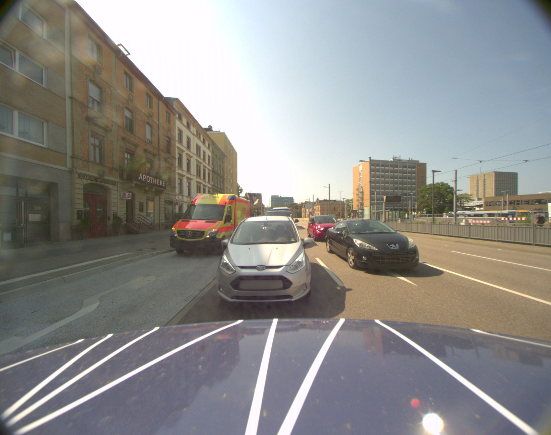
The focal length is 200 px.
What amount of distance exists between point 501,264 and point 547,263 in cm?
168

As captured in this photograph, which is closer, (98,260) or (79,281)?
(79,281)

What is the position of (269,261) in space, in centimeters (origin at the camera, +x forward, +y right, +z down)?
(351, -11, 78)

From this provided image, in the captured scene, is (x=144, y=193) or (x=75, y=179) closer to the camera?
(x=75, y=179)

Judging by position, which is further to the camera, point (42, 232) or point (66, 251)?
point (42, 232)

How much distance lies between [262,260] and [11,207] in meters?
15.2

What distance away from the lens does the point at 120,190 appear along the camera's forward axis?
54.7ft

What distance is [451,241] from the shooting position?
12.3m

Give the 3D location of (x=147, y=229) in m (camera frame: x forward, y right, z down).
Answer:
(20.32, -13.08, 1.23)

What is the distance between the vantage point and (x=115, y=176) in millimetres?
16063

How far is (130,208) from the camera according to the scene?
60.0ft

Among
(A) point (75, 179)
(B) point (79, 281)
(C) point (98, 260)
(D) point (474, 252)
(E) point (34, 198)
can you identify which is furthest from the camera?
(A) point (75, 179)

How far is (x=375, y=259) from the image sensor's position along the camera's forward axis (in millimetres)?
4832

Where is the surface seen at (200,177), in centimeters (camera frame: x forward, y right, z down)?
(3373, -1275, -683)

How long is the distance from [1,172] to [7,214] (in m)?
2.18

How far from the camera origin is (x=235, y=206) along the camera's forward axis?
31.4ft

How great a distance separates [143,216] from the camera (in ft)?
63.8

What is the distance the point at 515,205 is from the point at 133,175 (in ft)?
297

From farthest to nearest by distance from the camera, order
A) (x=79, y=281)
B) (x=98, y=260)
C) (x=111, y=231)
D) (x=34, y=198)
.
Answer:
1. (x=111, y=231)
2. (x=34, y=198)
3. (x=98, y=260)
4. (x=79, y=281)

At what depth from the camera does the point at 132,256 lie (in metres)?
7.62

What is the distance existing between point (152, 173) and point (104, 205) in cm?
688

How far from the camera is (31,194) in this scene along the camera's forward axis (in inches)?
440

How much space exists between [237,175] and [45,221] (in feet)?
175
